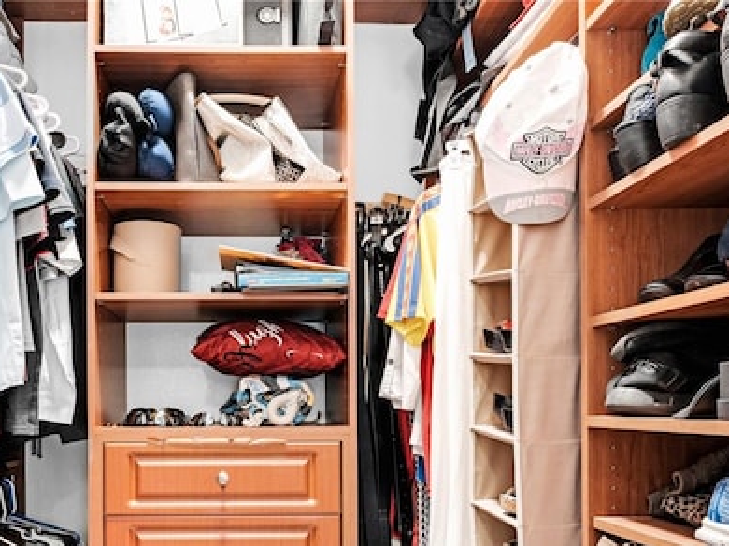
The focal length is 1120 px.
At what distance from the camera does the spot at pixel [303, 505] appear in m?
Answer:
2.34
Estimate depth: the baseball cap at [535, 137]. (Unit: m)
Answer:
1.75
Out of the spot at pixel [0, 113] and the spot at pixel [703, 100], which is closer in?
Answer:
spot at pixel [703, 100]
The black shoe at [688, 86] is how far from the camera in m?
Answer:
1.44
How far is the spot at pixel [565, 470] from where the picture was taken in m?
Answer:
1.85
